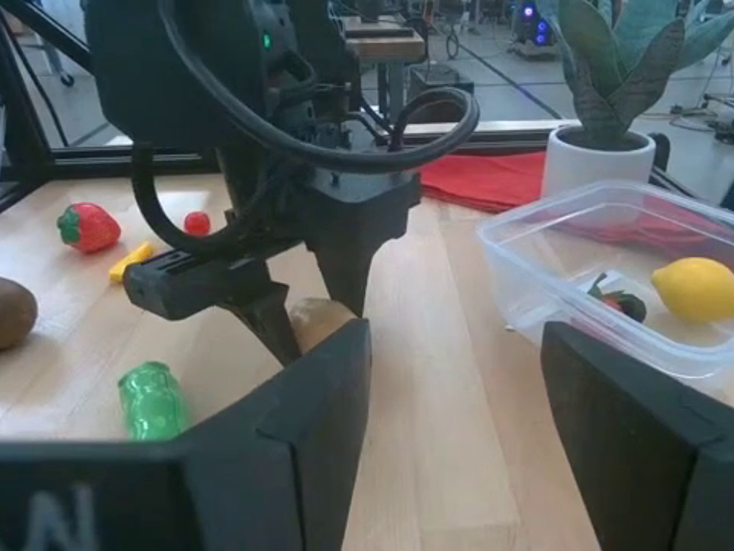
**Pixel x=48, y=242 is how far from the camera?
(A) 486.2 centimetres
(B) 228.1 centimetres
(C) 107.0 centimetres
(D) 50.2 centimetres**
D

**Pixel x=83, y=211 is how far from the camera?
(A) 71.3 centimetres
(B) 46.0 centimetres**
B

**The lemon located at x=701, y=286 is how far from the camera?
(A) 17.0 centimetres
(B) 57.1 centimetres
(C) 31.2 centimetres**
C

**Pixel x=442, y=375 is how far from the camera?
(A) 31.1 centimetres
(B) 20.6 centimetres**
A

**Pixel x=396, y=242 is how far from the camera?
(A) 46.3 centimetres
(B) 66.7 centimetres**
A

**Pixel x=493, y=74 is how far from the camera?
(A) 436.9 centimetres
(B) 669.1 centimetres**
A

